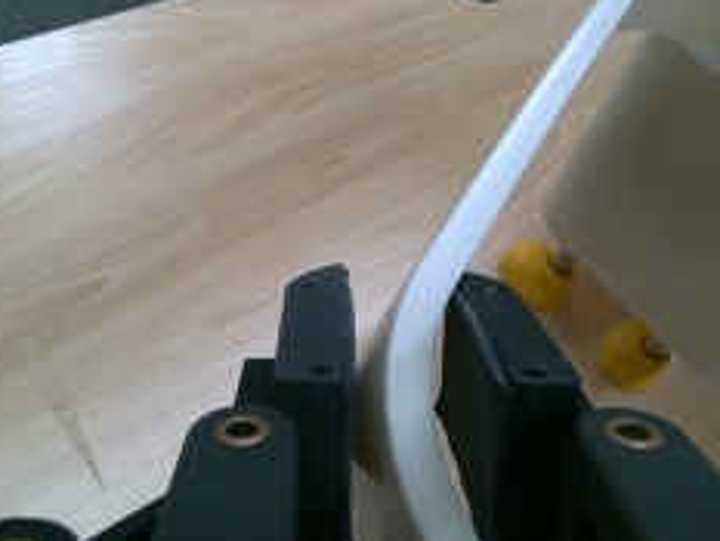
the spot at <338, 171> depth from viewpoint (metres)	0.438
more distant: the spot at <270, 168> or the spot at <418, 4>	spot at <418, 4>
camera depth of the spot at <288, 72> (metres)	0.481
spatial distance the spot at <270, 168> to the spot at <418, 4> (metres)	0.237
